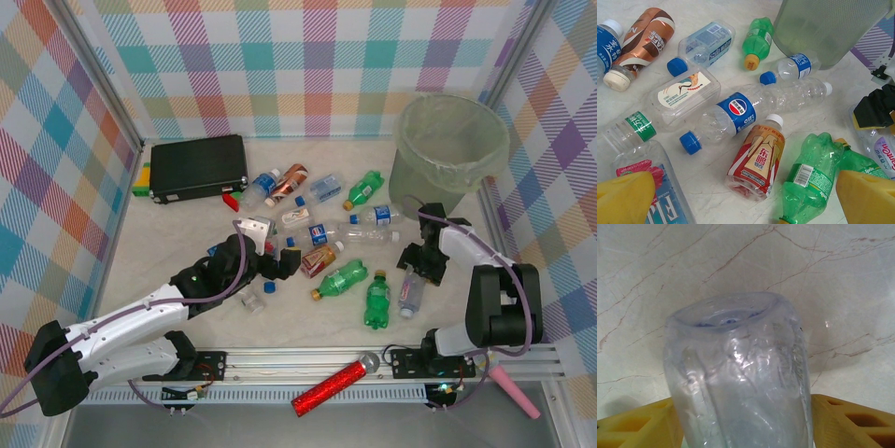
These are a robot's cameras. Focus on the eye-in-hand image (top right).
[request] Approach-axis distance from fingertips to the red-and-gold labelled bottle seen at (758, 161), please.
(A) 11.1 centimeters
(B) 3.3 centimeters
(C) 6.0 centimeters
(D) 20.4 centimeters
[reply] (A) 11.1 centimeters
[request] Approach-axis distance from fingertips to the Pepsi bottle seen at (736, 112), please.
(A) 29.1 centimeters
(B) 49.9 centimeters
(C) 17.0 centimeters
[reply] (C) 17.0 centimeters
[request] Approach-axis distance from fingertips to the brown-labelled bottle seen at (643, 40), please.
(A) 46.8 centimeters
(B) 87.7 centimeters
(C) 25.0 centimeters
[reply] (C) 25.0 centimeters
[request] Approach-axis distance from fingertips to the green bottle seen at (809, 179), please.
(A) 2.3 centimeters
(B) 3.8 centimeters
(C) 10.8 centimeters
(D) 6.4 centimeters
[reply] (C) 10.8 centimeters
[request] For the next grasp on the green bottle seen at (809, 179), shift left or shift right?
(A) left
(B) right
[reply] (B) right
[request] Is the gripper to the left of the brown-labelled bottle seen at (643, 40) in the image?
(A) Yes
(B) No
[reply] (B) No
